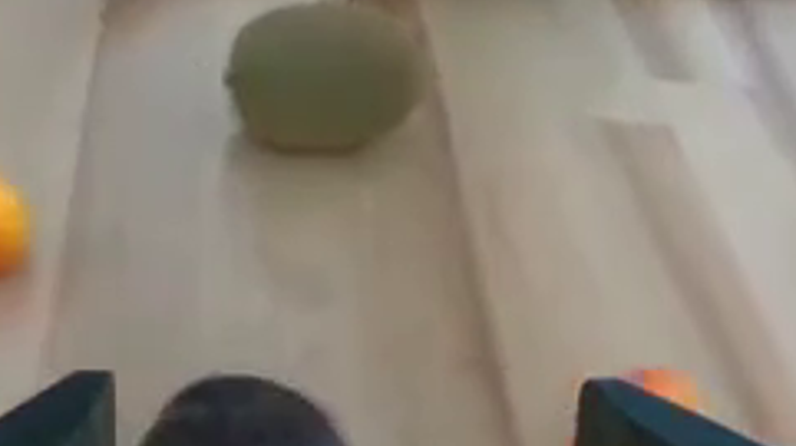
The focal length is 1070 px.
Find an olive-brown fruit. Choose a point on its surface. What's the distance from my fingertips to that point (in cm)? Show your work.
Where the fingertips would meet: at (370, 414), depth: about 10.9 cm
Olive-brown fruit: at (322, 77), depth: about 37.6 cm
Ahead = object depth - fingertip depth = 37.6 - 10.9 = 26.7 cm
Right of the fingertips: about 0.9 cm
Down from the fingertips: about -7.3 cm
Total distance = sqrt(ahead^2 + right^2 + down^2) = sqrt(26.7^2 + 0.9^2 + (-7.3)^2) = 27.7 cm
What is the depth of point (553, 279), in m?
0.361
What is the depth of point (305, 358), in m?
0.326
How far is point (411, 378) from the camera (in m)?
0.324
